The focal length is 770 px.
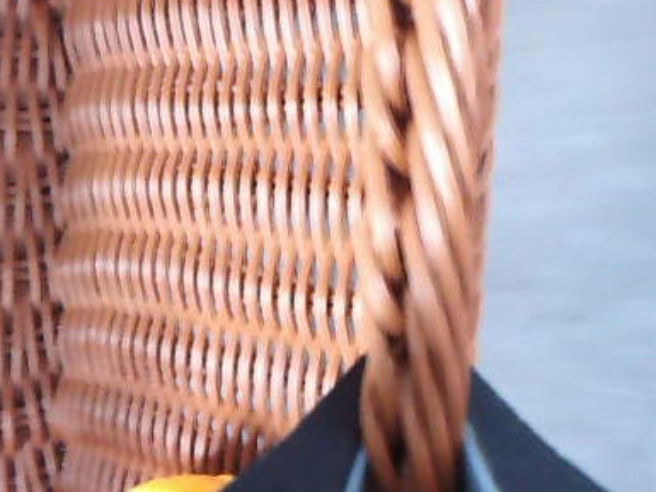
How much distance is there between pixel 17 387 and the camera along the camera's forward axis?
23.6cm

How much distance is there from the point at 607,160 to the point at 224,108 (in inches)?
6.34

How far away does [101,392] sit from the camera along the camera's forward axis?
228mm

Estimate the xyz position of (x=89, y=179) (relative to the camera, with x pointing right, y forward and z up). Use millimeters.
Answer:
(-68, 232, 19)

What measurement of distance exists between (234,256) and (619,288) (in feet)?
0.535

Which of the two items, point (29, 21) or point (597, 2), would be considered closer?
point (29, 21)

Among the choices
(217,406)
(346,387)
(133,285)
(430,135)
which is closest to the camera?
(430,135)

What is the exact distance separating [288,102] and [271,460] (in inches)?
4.33

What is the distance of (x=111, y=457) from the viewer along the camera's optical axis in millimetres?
224

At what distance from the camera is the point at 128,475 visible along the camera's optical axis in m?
0.219

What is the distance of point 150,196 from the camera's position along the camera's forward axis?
0.716 feet

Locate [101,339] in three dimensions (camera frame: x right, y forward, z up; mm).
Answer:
(-64, 230, -26)

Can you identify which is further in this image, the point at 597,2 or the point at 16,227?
the point at 597,2

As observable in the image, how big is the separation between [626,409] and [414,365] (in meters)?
0.228

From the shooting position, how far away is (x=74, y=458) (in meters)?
0.236

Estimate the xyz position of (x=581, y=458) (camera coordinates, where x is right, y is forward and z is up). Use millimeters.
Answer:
(98, 291, -83)

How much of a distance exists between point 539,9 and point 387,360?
0.250 metres

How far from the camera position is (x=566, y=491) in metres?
0.084

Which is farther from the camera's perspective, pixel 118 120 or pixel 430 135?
pixel 118 120

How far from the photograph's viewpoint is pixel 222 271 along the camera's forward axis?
199mm

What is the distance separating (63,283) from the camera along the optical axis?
23.8cm

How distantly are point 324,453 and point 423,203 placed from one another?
0.033 m

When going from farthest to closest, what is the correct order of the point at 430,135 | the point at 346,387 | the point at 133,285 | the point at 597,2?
the point at 597,2 > the point at 133,285 > the point at 346,387 > the point at 430,135
